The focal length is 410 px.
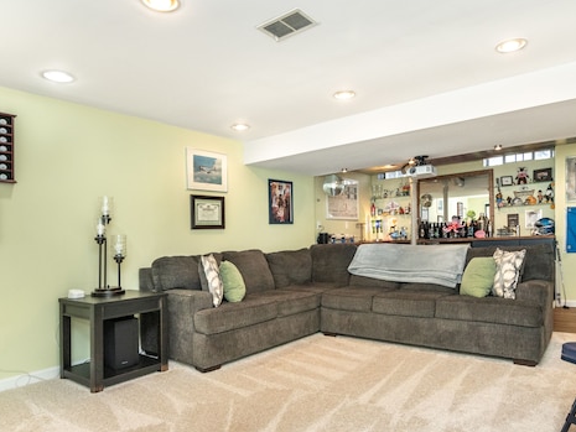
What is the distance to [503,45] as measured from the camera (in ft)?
7.72

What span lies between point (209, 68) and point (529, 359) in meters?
3.10

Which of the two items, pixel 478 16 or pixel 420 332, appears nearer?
pixel 478 16

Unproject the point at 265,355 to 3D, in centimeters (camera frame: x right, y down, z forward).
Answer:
(-18, 119, 351)

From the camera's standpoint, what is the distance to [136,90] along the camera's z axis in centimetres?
315

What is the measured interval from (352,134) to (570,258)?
3751 millimetres

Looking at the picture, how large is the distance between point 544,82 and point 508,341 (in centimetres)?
191

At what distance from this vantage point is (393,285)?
168 inches

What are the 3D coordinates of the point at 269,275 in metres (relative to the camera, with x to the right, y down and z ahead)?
(-0.19, 0.64, 4.44)

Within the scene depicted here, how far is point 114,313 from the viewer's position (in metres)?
2.98

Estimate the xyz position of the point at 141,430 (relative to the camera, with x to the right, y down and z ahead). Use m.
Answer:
(-0.77, 1.14, 2.23)

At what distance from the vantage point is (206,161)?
4.40m

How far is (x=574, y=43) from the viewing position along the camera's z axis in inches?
91.5

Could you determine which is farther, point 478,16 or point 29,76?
point 29,76

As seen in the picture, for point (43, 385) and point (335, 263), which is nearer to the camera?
point (43, 385)

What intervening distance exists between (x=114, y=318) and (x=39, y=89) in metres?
1.75

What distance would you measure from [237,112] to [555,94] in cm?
243

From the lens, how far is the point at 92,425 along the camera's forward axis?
91.9 inches

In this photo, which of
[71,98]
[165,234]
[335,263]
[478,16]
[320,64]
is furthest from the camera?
[335,263]

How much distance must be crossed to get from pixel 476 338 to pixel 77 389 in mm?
2985

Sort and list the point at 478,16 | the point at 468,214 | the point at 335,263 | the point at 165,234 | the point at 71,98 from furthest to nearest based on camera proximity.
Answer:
the point at 468,214, the point at 335,263, the point at 165,234, the point at 71,98, the point at 478,16

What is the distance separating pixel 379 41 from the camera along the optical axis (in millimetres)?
2342

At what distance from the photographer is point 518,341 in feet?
9.96
